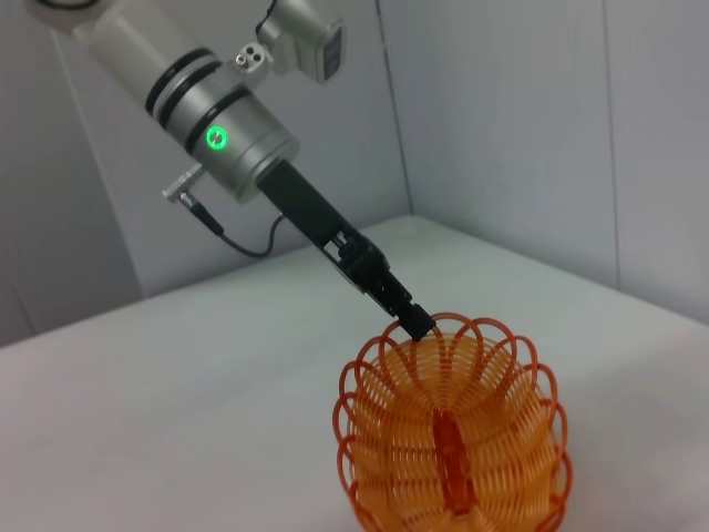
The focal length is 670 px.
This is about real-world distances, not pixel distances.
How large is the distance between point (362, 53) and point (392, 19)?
0.061 m

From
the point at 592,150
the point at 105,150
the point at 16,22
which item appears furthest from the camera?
the point at 16,22

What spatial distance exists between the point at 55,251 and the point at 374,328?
75.8 centimetres

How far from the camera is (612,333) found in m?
0.569

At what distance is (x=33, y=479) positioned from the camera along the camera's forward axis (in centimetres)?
53.1

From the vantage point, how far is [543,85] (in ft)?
2.162

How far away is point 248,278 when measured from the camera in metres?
0.865

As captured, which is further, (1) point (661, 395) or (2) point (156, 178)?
(2) point (156, 178)

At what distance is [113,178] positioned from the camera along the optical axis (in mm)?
826

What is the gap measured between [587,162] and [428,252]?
24.4 centimetres

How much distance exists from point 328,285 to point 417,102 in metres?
0.279

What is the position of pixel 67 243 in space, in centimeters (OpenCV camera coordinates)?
(-51.4, -4.3, 118.2)

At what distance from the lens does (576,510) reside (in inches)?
15.43

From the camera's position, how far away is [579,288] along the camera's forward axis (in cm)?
65.5

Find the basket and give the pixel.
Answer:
(448, 443)

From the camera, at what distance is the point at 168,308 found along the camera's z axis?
2.692 ft

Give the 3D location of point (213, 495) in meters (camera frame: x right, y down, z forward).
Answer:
(-0.103, 0.158, 0.468)

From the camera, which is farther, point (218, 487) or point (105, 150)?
point (105, 150)
